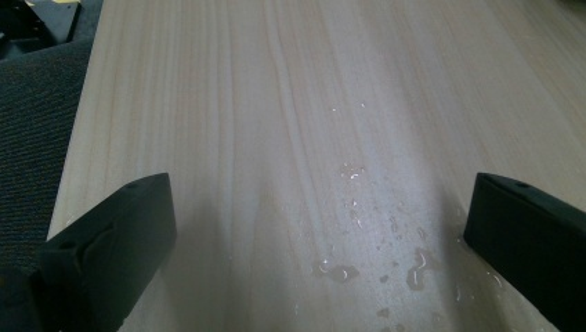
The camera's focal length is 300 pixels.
Please report how much more distance separates the camera from the spot at pixel (332, 107) than from the spot at pixel (523, 291).
a) 1.3 cm b) 2.5 cm c) 5.1 cm d) 10.3 cm
c) 5.1 cm

From the camera, how far is the spot at pixel (523, 107)?
a) 11.9 cm b) 23.3 cm
a) 11.9 cm

How far is the spot at pixel (143, 56) from me, looking through this camera?
a) 47.6 cm b) 13.3 cm c) 31.1 cm d) 20.4 cm
b) 13.3 cm

